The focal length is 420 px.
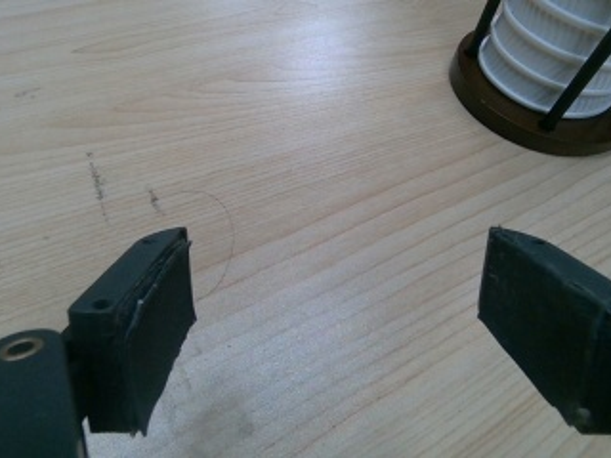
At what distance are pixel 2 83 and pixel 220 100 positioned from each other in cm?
11.3

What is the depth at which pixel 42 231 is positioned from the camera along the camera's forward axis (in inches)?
6.52

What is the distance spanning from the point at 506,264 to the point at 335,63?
190mm

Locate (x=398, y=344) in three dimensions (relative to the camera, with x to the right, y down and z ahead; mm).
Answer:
(35, 43, 157)

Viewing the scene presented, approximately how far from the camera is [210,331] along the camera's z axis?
15.1 centimetres

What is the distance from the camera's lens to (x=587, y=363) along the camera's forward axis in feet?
0.226

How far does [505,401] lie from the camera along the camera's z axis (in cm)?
15.0

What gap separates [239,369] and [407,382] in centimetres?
6.0

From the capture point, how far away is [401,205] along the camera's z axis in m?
0.194

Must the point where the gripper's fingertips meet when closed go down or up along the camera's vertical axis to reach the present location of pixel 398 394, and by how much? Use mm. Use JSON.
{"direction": "down", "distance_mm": 51}

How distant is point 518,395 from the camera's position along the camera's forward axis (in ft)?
0.496

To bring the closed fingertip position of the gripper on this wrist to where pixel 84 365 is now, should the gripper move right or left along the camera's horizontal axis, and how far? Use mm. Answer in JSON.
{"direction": "left", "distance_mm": 42}

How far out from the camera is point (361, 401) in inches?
5.67

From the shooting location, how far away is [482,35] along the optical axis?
23.4cm

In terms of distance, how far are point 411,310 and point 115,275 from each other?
0.121 meters

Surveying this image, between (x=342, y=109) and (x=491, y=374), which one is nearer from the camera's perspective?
(x=491, y=374)

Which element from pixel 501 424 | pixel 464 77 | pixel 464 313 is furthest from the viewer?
pixel 464 77

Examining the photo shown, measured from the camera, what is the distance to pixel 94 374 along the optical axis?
0.215 ft

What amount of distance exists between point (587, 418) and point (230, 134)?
0.586 feet

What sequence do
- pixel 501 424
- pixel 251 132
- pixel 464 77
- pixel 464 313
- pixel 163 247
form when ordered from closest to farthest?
pixel 163 247 < pixel 501 424 < pixel 464 313 < pixel 251 132 < pixel 464 77

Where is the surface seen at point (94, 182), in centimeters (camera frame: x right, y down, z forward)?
(-9.4, -2.1, 18.1)

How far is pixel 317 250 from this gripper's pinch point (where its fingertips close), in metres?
0.061

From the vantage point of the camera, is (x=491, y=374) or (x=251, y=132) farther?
(x=251, y=132)

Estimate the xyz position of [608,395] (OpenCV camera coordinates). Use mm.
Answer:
(49, 27, 69)

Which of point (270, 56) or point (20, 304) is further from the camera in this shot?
point (270, 56)

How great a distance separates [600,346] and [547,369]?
0.57 inches

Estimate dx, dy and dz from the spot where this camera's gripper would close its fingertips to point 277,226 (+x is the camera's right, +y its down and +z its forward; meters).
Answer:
(-0.018, -0.009, 0.066)
